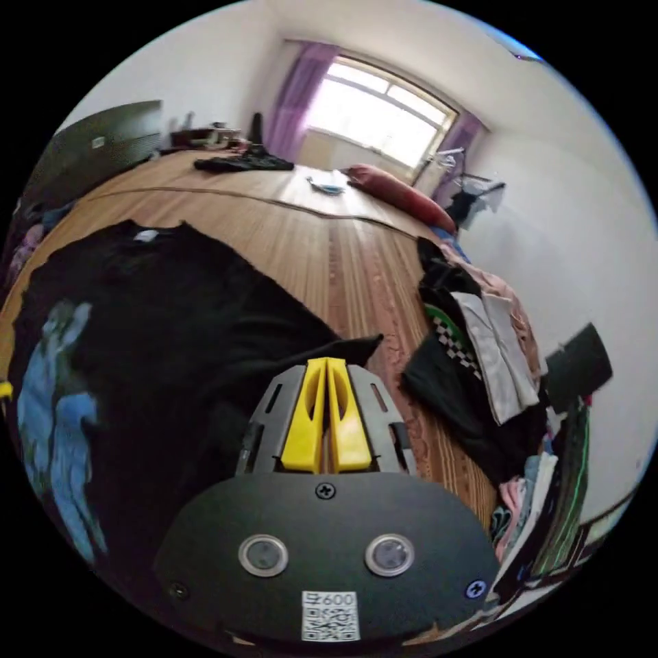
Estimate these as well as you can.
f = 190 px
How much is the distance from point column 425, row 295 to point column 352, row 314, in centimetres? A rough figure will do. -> They're about 19 centimetres apart.
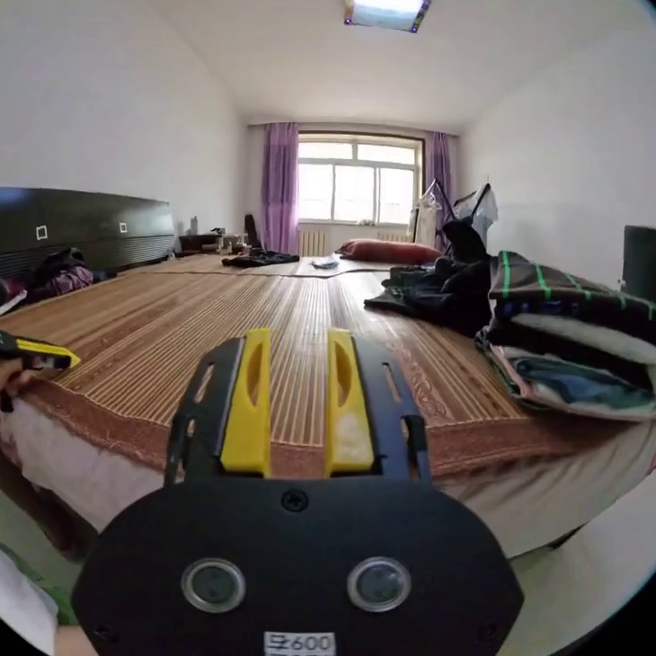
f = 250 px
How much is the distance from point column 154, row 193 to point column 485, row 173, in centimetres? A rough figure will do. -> They're about 490 centimetres apart.
